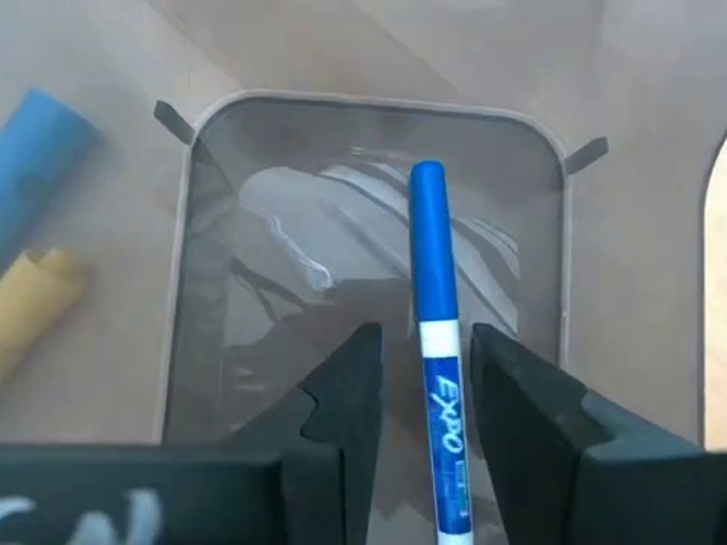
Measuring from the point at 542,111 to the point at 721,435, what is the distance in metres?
0.120

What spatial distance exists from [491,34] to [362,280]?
9.4 centimetres

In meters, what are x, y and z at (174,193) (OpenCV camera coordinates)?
(-0.059, -0.025, 0.157)

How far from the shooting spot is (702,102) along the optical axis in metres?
0.162

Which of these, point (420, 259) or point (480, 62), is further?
point (480, 62)

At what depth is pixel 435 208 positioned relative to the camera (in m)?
0.105

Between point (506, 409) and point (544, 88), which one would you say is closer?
point (506, 409)

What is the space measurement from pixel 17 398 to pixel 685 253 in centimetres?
21.5

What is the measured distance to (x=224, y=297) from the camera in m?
0.154

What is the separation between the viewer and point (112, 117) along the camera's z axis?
0.159m

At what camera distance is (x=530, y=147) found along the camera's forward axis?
15.9 centimetres

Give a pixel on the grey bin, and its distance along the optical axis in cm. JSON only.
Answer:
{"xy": [190, 303], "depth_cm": 15.3}

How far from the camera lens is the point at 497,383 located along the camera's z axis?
8.6 centimetres

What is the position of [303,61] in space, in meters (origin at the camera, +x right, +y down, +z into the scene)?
(-0.019, -0.069, 0.161)

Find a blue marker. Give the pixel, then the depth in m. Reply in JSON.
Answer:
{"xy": [432, 317], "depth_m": 0.102}

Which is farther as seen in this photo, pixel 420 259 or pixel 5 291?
pixel 5 291

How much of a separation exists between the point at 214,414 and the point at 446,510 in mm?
82

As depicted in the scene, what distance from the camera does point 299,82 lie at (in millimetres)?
161

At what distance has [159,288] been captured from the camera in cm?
15.4
